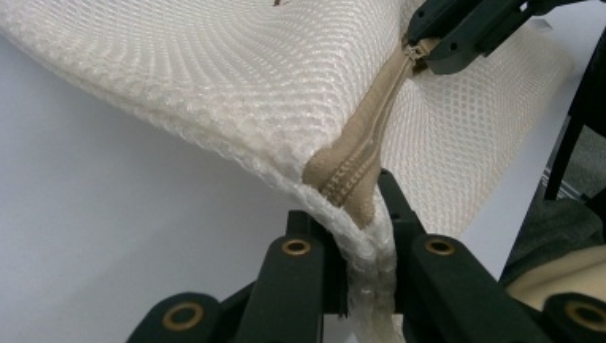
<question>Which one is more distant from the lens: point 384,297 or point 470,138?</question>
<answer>point 470,138</answer>
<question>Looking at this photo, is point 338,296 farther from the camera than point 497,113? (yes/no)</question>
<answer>no</answer>
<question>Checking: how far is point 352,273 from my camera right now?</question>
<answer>~78 millimeters</answer>
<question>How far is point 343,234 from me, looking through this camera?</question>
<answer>~76 millimeters</answer>
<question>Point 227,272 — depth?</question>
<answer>~121 millimeters</answer>
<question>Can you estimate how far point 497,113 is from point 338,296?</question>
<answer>~165 millimeters</answer>
